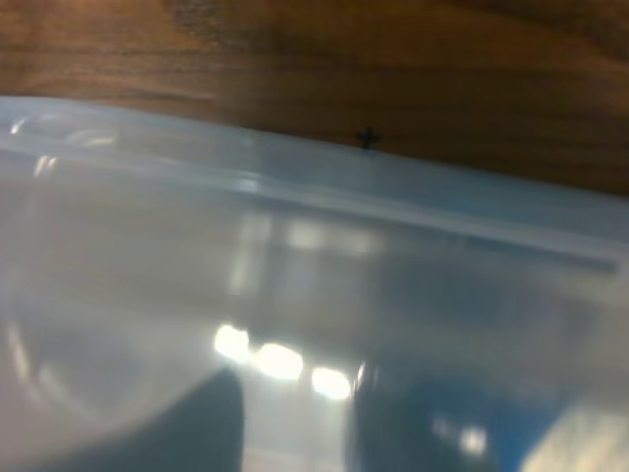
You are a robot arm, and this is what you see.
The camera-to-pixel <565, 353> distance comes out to 10.9 centimeters.
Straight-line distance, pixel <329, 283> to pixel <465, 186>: 4.1 centimeters.
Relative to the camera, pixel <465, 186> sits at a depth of 10.4 centimeters.
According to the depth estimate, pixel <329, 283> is 11.1 centimeters from the camera.
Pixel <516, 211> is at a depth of 10.4 centimeters.
